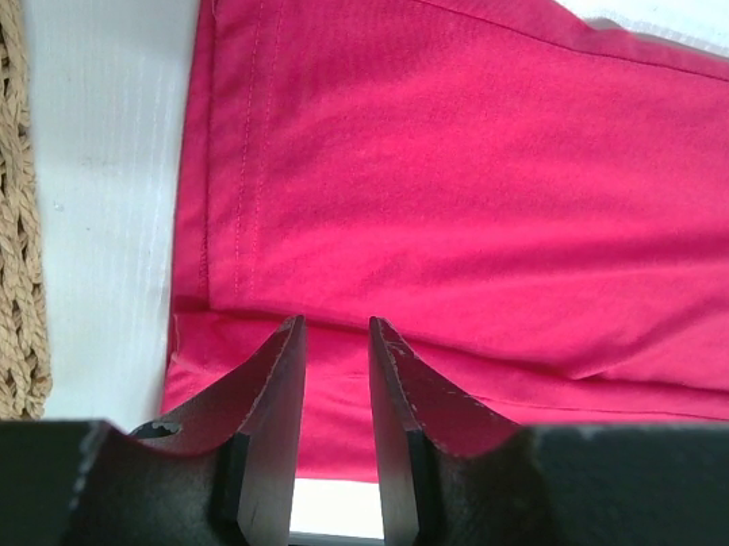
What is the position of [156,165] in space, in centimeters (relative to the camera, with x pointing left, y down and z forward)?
(7.9, -4.1, 19.7)

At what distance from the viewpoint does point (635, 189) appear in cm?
21.3

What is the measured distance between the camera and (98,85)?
0.177m

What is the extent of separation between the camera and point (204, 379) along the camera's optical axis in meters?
0.245

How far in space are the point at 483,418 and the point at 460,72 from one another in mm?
131

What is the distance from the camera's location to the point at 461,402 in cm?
8.7

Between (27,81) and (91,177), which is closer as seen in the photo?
(27,81)

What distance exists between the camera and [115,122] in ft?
0.608

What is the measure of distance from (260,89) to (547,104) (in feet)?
0.327

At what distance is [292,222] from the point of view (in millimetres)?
212

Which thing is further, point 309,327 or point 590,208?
point 309,327

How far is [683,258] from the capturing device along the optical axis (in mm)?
239

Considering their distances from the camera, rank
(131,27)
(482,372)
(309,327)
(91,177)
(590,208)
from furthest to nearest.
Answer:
(482,372), (309,327), (590,208), (91,177), (131,27)

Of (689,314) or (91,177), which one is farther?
(689,314)

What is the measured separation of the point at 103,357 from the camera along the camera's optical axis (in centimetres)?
25.8

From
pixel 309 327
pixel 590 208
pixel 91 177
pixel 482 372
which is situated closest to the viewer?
pixel 91 177

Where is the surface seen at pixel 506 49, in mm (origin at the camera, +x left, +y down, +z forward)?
(-46, -72, 171)

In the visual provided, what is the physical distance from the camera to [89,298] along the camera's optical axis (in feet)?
0.768

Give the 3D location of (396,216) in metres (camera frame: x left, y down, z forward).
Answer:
(-0.013, -0.023, 0.215)

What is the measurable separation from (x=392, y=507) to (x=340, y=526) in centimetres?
32.1

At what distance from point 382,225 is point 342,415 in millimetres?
117

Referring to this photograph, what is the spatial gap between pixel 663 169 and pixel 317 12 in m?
0.143

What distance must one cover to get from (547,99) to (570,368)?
151 millimetres
